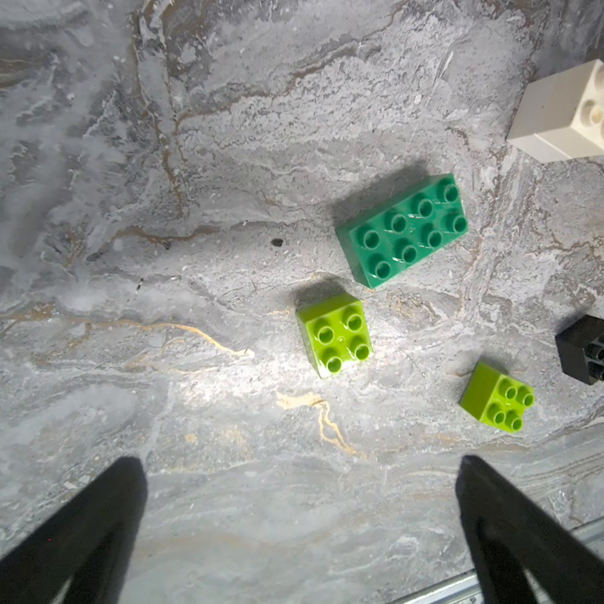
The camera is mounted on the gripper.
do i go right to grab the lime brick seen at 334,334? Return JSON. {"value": true}
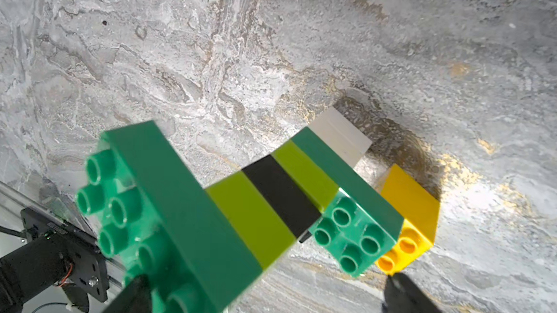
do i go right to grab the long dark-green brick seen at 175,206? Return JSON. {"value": false}
